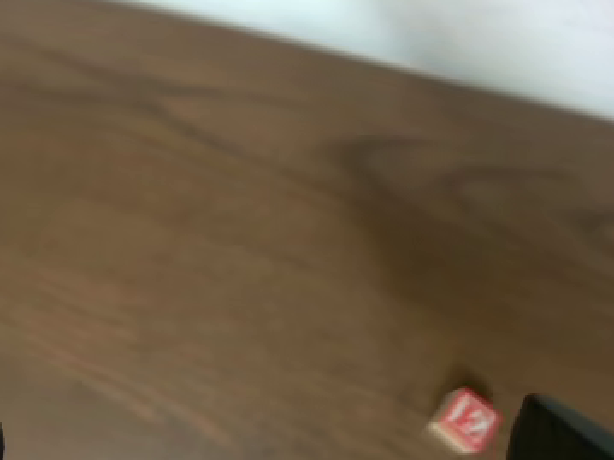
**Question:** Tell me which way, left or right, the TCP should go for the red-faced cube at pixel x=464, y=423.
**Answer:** Right.

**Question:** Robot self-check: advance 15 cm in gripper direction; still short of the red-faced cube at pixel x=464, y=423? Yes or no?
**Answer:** Yes.

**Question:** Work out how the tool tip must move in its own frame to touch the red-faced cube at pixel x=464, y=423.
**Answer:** Right 14.0 cm, then down 20.3 cm, then forward 19.7 cm.

